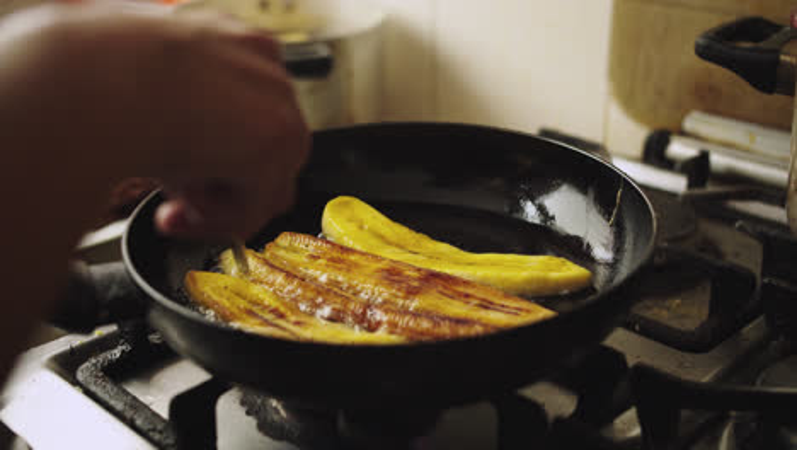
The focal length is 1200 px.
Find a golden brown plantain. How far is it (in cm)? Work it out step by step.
Location: (397, 282)
Edge pixels: (264, 251), (550, 316)
Apparent size = sqrt((550 - 264)**2 + (316 - 251)**2) = 293 px
Physical size ~ 16.0 cm
Distance from the camera = focal length * physical size / apparent size = 1200 * 16.0 / 293 = 65.5 cm
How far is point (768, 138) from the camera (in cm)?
84.0
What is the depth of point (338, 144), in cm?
77.5
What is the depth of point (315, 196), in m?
0.774
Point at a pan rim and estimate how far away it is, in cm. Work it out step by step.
Location: (397, 346)
Edge pixels: (137, 280), (653, 229)
Apparent size = sqrt((653 - 137)**2 + (280 - 229)**2) = 519 px
Physical size ~ 23.8 cm
Distance from the camera = focal length * physical size / apparent size = 1200 * 23.8 / 519 = 55.0 cm
